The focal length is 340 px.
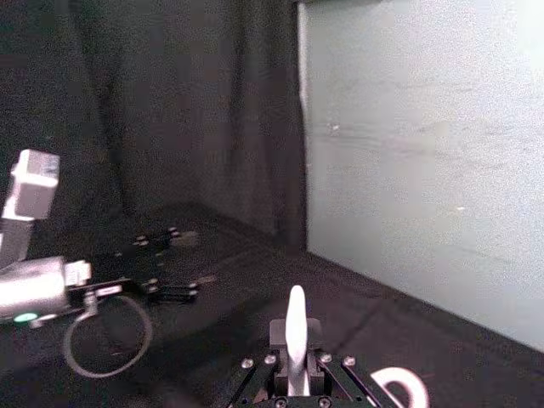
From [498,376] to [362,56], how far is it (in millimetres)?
651

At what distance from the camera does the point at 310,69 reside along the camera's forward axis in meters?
0.857

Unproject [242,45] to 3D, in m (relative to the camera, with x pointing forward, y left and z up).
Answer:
(0.806, 0.069, 0.385)

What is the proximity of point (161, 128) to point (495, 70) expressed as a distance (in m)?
0.693

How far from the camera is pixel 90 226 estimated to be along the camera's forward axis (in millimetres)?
767

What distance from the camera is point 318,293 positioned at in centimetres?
51.0

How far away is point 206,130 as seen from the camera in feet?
2.783

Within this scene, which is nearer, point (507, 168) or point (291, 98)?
point (507, 168)

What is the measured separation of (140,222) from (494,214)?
2.487 ft

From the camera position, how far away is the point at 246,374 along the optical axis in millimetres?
120

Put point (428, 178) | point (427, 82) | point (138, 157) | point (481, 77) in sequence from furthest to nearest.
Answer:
point (138, 157)
point (428, 178)
point (427, 82)
point (481, 77)

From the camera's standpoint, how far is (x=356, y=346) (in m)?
0.414

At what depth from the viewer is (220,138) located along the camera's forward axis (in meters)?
0.869

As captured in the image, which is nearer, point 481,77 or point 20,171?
point 20,171

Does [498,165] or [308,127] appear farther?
[308,127]

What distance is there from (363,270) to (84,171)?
0.735m

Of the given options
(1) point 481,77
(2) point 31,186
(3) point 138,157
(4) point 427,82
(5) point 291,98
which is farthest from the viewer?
(5) point 291,98

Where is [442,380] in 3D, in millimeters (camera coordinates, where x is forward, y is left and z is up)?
(364, -188, -193)

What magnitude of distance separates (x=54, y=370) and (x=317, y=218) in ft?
2.388

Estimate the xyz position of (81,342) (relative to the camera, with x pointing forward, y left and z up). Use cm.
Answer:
(42.9, 24.6, -17.9)

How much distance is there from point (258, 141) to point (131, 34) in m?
0.380

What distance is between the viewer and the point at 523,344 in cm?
39.9

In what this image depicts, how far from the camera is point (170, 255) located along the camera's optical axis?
0.637m
